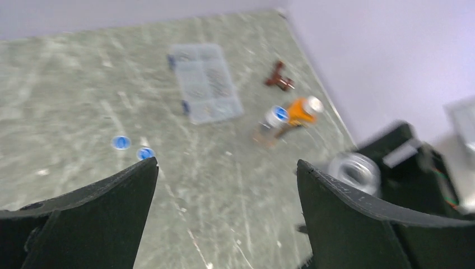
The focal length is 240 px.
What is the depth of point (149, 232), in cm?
46.2
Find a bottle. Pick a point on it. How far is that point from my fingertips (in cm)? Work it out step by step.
Where the fingertips would meet: pixel (226, 164), depth ≈ 14.9 cm
Bottle: pixel (276, 119), depth ≈ 41.8 cm
Ahead = object depth − fingertip depth = 41.8 − 14.9 = 26.9 cm
Right of the fingertips ≈ 7.4 cm
Down from the fingertips ≈ -4.7 cm
Total distance = √(ahead² + right² + down²) = √(26.9² + 7.4² + (-4.7)²) = 28.3 cm
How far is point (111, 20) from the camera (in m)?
0.545
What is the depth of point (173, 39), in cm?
62.3
